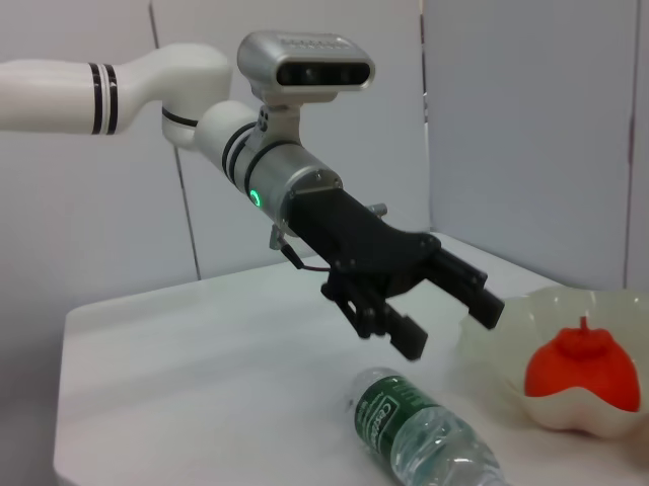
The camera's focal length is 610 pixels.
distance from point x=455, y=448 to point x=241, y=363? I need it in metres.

It comes to 0.314 m.

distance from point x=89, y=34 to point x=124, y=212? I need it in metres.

It comes to 0.241 m.

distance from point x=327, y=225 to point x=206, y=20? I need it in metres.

It comes to 0.544 m.

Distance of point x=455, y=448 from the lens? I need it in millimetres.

About 410 mm from the camera.

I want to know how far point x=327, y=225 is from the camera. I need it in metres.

0.420 m from the camera.

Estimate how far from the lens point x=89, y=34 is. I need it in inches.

Roughly 31.6 in from the viewpoint.

